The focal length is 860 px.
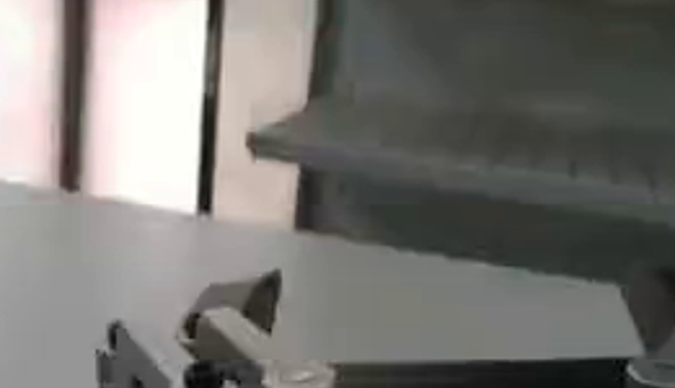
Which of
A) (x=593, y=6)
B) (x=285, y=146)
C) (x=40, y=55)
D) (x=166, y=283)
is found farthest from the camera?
(x=40, y=55)

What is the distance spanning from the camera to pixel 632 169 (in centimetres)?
122.9

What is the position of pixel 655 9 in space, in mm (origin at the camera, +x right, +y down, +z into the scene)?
(551, -319, 1411)

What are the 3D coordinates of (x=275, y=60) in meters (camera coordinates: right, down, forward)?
(-0.124, -0.275, 1.767)

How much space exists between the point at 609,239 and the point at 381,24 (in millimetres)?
570

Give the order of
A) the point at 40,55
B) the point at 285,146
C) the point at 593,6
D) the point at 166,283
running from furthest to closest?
the point at 40,55 > the point at 593,6 > the point at 285,146 > the point at 166,283

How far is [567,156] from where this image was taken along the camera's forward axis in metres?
1.267

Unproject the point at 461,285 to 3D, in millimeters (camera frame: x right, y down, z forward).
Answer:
(93, 67, 638)

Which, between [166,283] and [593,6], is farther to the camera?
[593,6]

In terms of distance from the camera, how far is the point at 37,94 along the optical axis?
2139 millimetres

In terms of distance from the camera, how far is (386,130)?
53.20 inches

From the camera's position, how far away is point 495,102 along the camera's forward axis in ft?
5.058

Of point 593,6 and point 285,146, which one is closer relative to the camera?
point 285,146

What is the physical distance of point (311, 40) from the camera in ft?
5.508

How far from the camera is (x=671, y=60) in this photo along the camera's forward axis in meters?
1.427

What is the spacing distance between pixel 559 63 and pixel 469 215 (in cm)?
32.5

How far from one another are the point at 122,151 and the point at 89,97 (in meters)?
0.150

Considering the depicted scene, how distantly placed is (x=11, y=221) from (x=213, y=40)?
516 millimetres

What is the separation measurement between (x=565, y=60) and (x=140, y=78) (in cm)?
100.9

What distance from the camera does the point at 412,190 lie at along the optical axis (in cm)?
160.3

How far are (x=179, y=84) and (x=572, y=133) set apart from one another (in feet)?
3.153

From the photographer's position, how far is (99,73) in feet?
6.733
